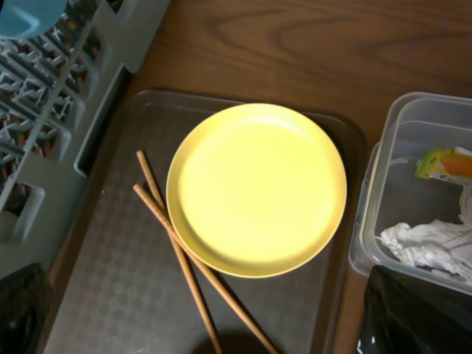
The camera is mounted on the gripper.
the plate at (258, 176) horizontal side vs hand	Right
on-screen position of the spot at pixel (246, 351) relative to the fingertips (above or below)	Below
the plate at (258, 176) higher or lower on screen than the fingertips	Higher
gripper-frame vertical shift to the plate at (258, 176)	0.075 metres down
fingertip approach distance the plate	0.247 metres
